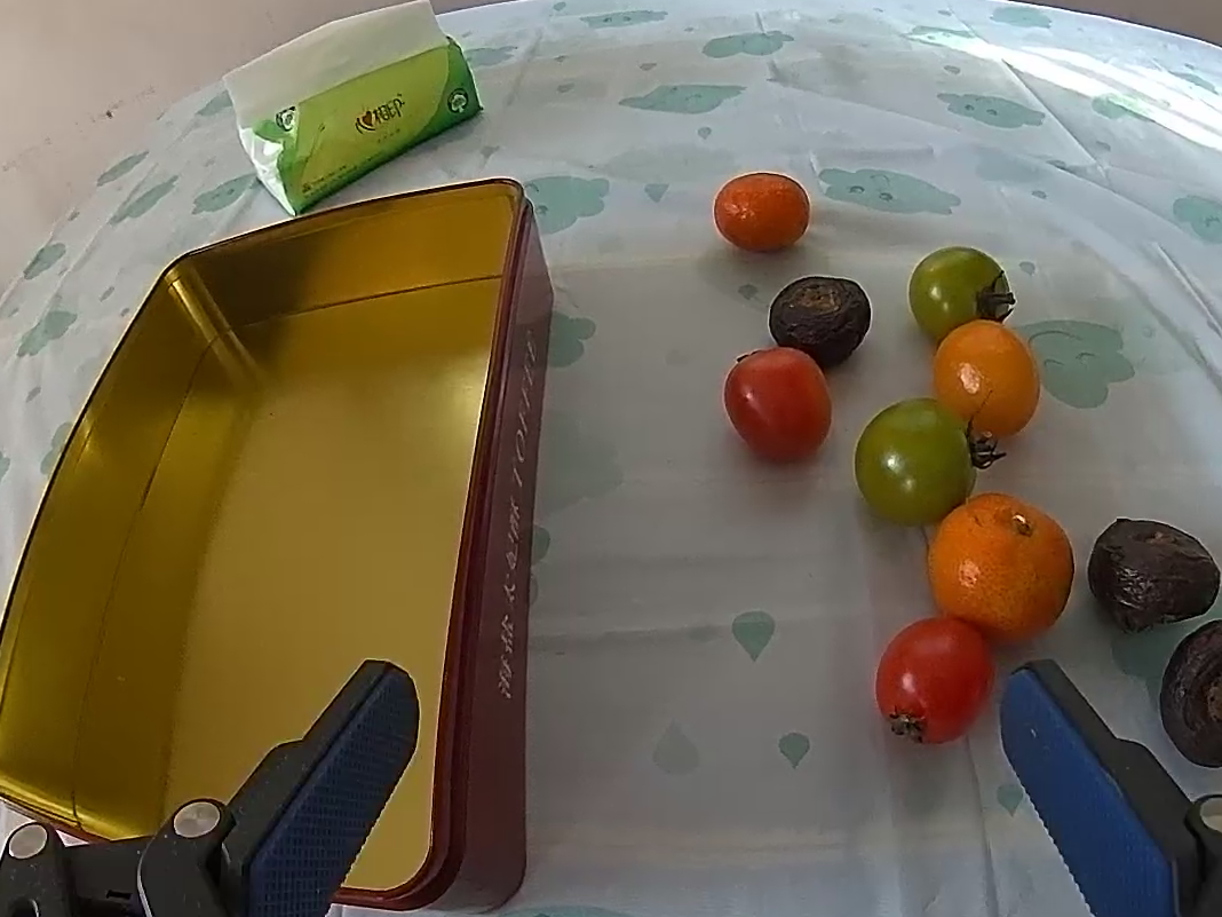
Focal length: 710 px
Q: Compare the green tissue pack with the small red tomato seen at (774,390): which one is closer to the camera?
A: small red tomato
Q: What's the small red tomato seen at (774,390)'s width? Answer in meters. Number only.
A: 0.031
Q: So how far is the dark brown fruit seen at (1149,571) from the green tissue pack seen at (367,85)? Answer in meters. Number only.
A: 0.422
